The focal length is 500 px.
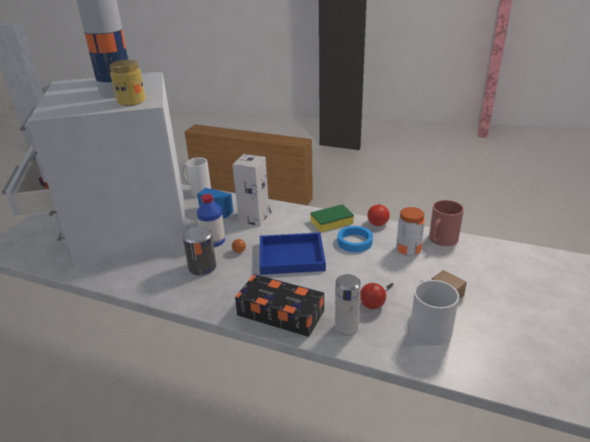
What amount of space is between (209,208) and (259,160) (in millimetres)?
205

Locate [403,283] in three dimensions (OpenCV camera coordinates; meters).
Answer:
(0.269, 0.155, 1.256)

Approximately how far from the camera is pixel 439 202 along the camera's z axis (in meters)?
1.398

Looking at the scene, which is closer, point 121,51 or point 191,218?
point 121,51

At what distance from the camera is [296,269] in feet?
4.261

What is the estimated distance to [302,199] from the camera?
2.917 meters

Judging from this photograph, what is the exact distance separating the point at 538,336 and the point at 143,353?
1.488 metres

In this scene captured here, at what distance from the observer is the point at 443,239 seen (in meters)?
1.375

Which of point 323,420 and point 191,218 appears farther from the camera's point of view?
point 323,420

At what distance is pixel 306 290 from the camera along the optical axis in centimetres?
115.3

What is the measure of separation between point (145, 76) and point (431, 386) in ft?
3.596

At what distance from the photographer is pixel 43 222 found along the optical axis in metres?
1.562

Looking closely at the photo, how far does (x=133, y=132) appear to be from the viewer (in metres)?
1.204

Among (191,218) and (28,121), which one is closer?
(28,121)

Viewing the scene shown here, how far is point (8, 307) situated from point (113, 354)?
0.646 metres

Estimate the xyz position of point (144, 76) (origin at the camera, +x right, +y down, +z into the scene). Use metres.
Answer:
(-0.426, -0.409, 1.422)

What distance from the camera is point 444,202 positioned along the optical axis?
4.597ft
